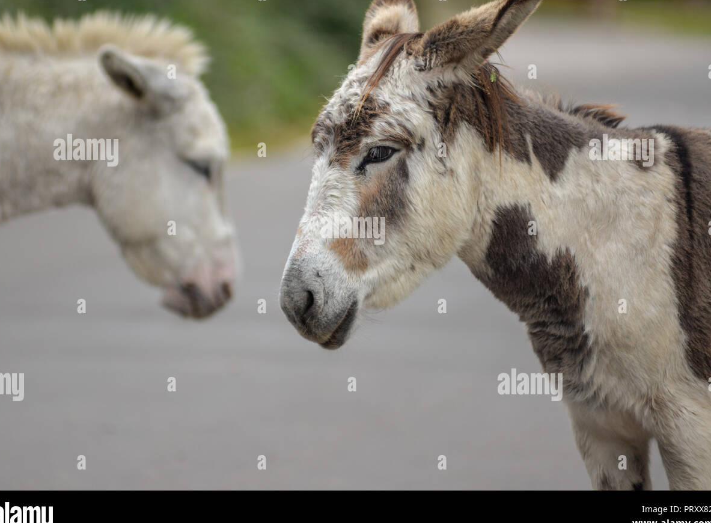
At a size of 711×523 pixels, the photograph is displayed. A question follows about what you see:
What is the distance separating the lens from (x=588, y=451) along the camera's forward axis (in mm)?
3325

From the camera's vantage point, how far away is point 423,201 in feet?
9.57

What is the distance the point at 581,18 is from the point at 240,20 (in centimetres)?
2372

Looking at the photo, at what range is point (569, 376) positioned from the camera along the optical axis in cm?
310

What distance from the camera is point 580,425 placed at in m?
3.30

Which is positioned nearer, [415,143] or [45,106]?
[415,143]

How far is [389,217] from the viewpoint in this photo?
115 inches

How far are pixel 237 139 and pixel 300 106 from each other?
2.52m

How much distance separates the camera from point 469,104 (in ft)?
9.73

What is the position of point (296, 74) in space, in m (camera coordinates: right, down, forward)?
(-1.19, -3.77, 18.07)

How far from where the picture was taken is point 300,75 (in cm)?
1816

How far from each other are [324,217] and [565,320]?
0.91 metres

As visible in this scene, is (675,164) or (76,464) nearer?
(675,164)

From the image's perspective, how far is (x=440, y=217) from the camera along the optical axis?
2.93 metres

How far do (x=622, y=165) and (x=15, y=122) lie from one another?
3186mm

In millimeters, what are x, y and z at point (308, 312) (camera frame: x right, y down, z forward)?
(-150, 162, 2864)

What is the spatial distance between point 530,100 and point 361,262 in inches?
35.3

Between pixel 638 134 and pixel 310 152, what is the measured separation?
47.1 inches

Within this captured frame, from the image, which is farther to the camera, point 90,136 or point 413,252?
point 90,136

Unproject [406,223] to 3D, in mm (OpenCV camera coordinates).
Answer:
(167, -125, 2935)

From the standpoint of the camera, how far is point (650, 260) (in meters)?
3.02
